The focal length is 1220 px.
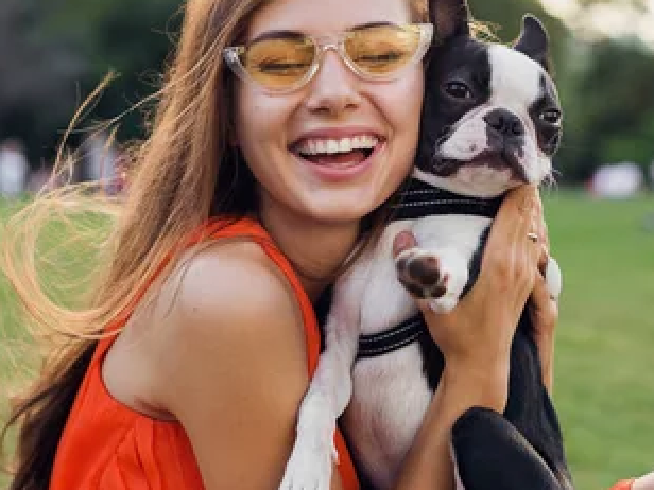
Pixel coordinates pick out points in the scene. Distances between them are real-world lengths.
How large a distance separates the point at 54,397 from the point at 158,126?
0.66 meters

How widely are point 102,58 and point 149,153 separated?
51584 mm

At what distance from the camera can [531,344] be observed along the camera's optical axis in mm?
2717

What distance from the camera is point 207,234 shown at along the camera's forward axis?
2397 mm

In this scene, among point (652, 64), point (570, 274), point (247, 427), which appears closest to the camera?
point (247, 427)

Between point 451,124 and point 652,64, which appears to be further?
point 652,64

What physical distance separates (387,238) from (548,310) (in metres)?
0.43

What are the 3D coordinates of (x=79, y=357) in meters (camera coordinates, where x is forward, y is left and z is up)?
(2.72, 0.55, -0.25)

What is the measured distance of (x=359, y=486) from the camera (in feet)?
8.57

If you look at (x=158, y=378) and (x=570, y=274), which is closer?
(x=158, y=378)

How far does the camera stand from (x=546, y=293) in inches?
110

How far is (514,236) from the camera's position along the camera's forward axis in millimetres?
2612

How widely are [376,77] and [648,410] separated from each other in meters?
5.68

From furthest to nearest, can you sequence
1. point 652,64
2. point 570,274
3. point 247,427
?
point 652,64 > point 570,274 > point 247,427

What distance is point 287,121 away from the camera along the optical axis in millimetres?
2454

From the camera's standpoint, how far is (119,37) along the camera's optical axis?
53.8m

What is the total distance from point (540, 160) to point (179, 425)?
39.9 inches

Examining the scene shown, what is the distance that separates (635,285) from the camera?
1445 centimetres

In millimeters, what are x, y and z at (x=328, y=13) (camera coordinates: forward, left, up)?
(2453, -1, 459)

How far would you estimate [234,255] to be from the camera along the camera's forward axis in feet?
7.50

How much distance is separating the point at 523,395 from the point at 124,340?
0.85m

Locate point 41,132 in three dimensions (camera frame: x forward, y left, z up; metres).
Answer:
(49.39, 11.56, 4.56)
